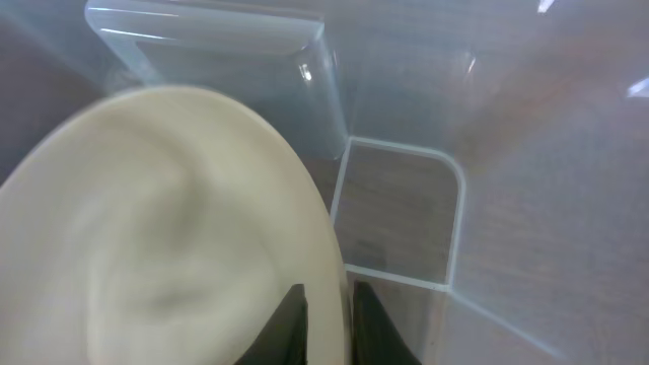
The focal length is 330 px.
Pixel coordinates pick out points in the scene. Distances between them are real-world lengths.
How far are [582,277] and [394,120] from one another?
0.13 metres

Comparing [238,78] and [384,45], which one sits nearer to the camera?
[238,78]

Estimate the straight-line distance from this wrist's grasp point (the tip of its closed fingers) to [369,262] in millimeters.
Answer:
97

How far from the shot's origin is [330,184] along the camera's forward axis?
0.654 ft

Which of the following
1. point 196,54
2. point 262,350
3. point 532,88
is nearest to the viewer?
point 262,350

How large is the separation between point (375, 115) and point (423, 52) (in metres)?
0.06

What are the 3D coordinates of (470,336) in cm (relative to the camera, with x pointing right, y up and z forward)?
(7.9, -8.2, 17.4)

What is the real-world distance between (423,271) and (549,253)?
0.227 feet

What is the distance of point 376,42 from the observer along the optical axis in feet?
0.73

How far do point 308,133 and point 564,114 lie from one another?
156 millimetres

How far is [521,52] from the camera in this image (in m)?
0.21

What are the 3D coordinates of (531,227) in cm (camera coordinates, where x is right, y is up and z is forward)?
(11.9, -2.6, 18.4)

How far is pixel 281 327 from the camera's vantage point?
0.07m

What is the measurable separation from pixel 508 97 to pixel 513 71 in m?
0.02

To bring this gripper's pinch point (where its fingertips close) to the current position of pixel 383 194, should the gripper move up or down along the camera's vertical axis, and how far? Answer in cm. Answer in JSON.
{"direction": "up", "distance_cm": 2.7}

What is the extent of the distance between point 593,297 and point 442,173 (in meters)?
0.10

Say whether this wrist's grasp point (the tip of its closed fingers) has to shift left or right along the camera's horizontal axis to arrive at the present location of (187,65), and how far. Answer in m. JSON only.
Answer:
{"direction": "left", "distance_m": 0.068}

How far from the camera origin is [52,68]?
24.5 cm

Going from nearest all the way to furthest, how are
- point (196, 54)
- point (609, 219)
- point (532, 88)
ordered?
point (196, 54) → point (609, 219) → point (532, 88)

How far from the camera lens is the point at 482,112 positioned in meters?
0.20

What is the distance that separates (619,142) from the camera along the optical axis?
0.19 meters

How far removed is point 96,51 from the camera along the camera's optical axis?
244 millimetres

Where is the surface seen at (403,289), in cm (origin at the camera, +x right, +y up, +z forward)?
(4.5, -6.0, 18.2)

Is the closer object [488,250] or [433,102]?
[488,250]

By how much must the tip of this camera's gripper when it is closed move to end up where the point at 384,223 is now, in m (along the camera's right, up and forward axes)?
(0.037, 0.010, 0.096)

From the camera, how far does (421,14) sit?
0.23 meters

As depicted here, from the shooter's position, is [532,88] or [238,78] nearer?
[238,78]
